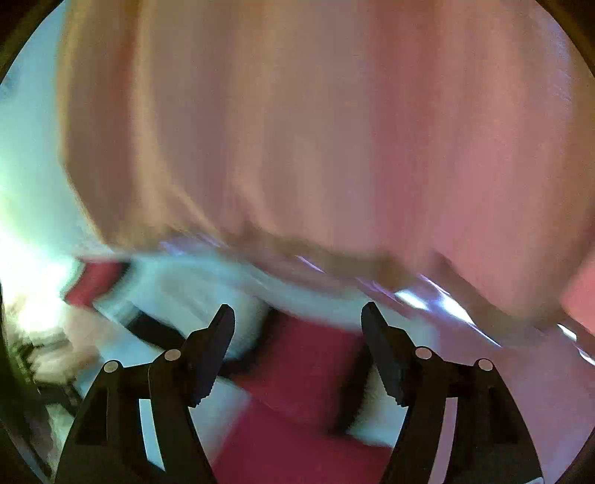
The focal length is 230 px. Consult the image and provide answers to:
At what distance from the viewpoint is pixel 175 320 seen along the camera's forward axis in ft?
0.957

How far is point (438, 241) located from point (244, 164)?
0.931ft

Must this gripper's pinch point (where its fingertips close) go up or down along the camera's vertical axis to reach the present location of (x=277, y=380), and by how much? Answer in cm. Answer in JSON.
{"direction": "down", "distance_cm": 11.9}

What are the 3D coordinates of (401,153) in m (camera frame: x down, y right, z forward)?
(-0.106, 0.118, 0.223)

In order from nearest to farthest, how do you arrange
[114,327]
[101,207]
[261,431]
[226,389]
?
[261,431]
[226,389]
[114,327]
[101,207]

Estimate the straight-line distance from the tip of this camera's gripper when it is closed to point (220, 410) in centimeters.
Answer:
17.9

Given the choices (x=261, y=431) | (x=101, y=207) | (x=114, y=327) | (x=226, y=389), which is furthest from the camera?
(x=101, y=207)

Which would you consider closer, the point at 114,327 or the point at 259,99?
the point at 259,99

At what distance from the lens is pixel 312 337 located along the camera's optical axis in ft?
0.973

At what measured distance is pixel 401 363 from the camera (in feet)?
0.233

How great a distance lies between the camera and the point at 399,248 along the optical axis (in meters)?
0.301

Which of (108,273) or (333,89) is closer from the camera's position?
(333,89)

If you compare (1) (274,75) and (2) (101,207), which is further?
(2) (101,207)

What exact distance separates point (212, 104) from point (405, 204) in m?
0.270

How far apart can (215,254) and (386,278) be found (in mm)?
303

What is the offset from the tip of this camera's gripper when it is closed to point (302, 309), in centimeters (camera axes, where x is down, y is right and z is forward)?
(5.3, 0.9, 20.1)

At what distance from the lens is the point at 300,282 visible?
0.372 meters

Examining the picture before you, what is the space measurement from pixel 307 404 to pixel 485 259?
0.285 metres

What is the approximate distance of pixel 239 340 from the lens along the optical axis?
284 mm

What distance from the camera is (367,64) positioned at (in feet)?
0.564

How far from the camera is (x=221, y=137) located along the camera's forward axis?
0.265 m

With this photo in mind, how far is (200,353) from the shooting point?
0.252 feet

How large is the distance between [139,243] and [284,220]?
0.323 metres

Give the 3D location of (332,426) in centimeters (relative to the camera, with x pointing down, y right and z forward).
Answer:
(19.4, 4.0, 19.3)

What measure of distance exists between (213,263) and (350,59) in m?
0.376

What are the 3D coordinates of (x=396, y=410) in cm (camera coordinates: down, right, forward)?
(20.0, 12.5, 21.3)

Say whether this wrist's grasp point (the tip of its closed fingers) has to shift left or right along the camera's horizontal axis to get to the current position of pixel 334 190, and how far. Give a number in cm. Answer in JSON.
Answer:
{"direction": "right", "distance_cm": 4.7}
